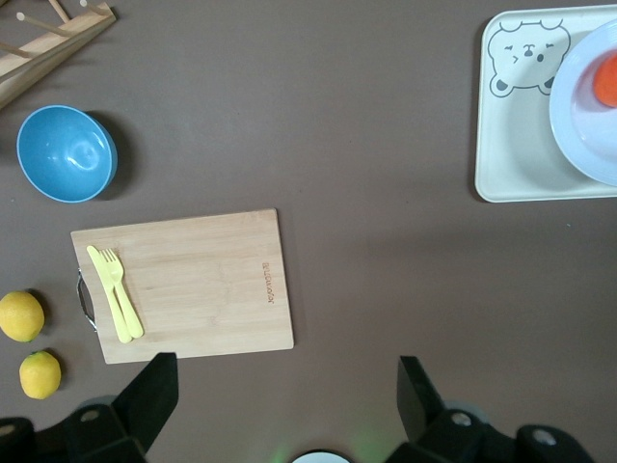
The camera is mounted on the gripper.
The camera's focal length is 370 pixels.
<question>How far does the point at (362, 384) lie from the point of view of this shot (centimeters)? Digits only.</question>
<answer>66.1</answer>
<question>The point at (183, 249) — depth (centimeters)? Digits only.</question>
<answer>59.2</answer>
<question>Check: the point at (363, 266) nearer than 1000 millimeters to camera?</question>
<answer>Yes.</answer>
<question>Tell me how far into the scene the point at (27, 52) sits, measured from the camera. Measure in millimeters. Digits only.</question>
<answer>497</answer>
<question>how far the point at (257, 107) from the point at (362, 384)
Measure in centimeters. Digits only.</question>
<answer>49.6</answer>
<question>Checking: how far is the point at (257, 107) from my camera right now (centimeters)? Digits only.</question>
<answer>55.5</answer>
